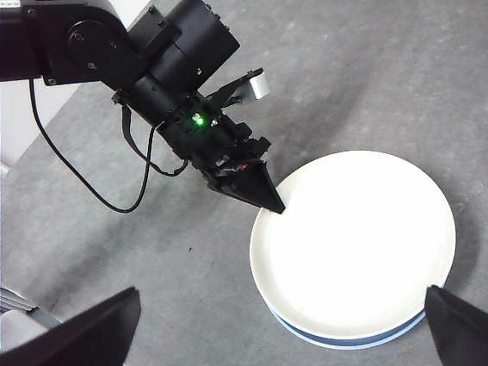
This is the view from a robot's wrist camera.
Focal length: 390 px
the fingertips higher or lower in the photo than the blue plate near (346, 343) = higher
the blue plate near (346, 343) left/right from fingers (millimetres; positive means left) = -58
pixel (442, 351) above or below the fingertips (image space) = below
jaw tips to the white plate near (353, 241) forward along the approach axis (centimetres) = 26
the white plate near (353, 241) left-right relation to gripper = right
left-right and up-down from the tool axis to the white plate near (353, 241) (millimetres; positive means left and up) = (-74, -111)
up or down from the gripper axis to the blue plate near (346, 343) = down
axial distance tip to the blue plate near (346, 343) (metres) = 0.18
